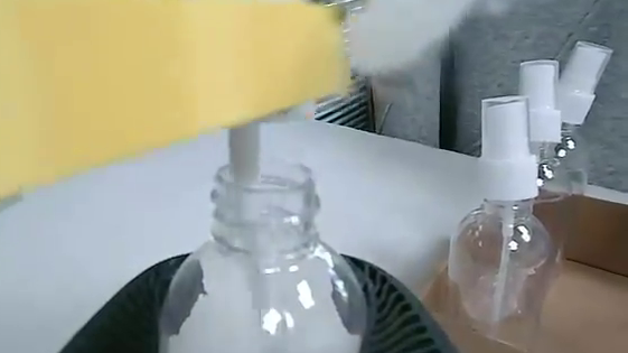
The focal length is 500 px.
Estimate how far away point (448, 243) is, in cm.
37.4
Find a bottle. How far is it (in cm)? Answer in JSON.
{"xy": [263, 318], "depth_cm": 9.7}
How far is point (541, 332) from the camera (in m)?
0.296
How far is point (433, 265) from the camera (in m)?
0.353
